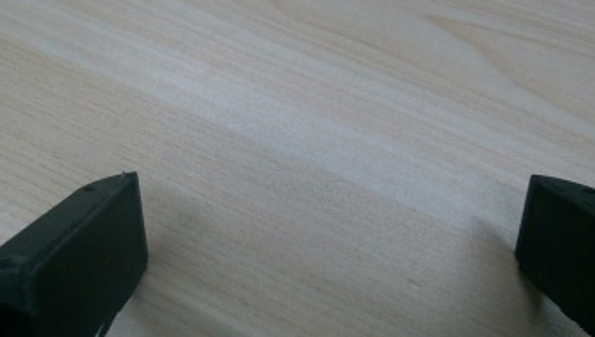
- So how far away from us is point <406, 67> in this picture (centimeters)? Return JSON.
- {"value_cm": 12.4}
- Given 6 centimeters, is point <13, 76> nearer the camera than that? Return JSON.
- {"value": false}
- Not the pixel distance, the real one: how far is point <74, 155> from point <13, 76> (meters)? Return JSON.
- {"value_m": 0.039}
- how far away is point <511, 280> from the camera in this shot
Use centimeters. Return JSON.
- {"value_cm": 9.6}
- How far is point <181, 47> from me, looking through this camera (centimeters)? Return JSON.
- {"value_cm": 12.8}
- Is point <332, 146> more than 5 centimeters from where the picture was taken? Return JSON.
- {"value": true}
